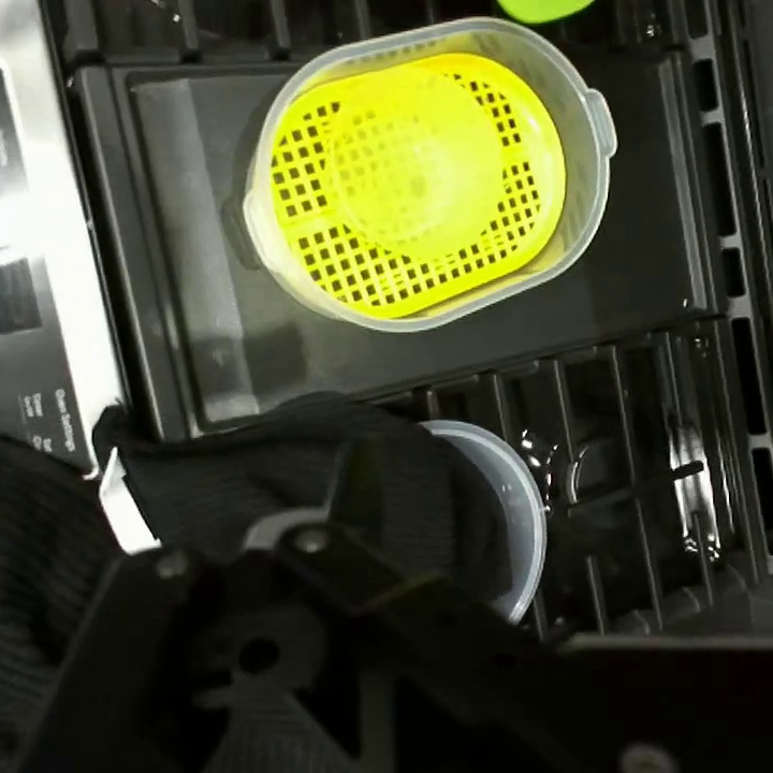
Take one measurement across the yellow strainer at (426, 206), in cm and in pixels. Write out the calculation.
Real size ≈ 15.6 cm
Edge pixels: (381, 70), (456, 295)
Size in pixels = √((456 - 381)² + (295 - 70)²) = 237 px
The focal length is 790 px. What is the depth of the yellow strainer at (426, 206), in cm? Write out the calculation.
Distance = focal length · real size / size in pixels = 790 · 15.6 / 237 = 52.0 cm
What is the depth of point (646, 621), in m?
0.690
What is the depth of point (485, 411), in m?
0.606
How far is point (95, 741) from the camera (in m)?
0.079
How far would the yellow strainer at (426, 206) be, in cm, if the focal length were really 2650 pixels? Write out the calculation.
Distance = focal length · real size / size in pixels = 2650 · 15.6 / 237 = 174.4 cm
